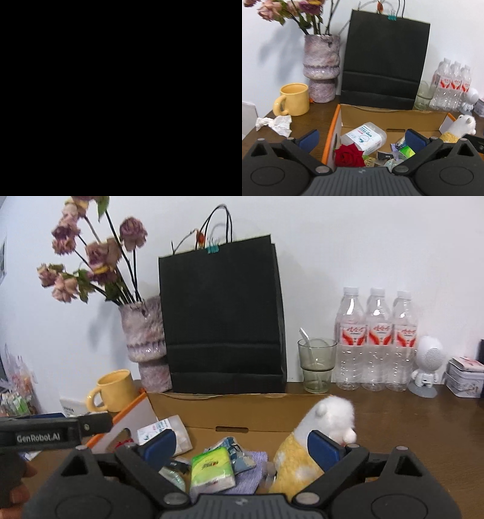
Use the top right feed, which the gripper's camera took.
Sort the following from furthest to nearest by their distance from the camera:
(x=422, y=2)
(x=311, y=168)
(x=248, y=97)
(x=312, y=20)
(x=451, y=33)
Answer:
(x=248, y=97), (x=451, y=33), (x=422, y=2), (x=312, y=20), (x=311, y=168)

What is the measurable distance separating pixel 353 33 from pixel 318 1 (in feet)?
0.490

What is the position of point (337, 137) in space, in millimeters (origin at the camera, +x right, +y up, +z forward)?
(-57, -89, 294)

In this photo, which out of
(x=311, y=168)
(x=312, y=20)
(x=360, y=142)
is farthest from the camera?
(x=312, y=20)

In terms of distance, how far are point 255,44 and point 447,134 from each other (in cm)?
88.5

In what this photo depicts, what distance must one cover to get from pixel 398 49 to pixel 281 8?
37.9 cm

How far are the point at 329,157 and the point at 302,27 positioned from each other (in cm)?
38.3

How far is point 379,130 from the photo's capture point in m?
0.302

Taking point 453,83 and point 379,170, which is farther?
point 453,83

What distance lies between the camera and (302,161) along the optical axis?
6.4cm

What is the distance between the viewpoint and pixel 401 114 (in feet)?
1.175

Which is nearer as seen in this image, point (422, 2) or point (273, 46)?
point (422, 2)

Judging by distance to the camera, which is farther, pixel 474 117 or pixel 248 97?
pixel 248 97

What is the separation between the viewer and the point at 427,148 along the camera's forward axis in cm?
7.9

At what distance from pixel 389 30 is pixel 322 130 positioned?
0.357m

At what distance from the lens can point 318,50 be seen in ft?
1.276

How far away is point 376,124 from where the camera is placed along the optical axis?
0.369 meters

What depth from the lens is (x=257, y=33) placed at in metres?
0.473

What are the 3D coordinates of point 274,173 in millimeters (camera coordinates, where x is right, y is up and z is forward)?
(-42, -36, 47)

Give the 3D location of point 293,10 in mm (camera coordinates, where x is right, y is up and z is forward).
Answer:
(-219, 275, 316)

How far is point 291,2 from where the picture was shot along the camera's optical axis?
1.055 ft

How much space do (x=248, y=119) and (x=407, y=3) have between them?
1.153 meters

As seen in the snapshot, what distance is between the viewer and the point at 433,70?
1.717ft
